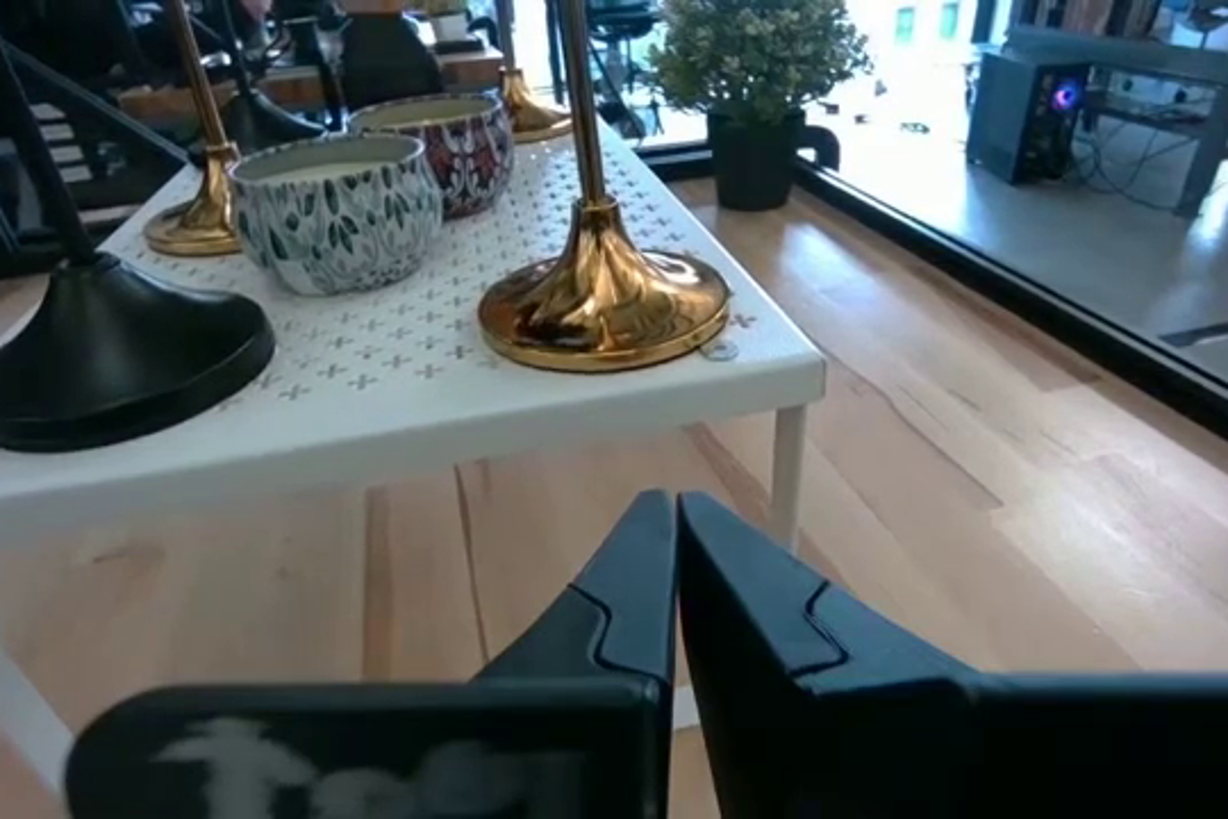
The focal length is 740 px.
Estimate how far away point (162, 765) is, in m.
0.034
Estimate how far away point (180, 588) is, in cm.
31.4
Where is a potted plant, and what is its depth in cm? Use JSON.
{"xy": [753, 55], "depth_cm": 55.6}
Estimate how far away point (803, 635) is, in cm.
6.5
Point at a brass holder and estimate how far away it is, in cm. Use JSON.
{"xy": [608, 308], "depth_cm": 17.5}
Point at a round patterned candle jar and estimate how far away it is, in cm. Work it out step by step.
Pixel: (335, 194)
Edges: (237, 229), (442, 200)
Size in pixels = √((442 - 237)² + (229 - 200)²) = 207 px
Real size ≈ 5.6 cm
Distance from the camera = focal length × real size / size in pixels = 740 × 5.6 / 207 = 20.0 cm
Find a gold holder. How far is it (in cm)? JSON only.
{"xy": [189, 230], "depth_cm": 25.9}
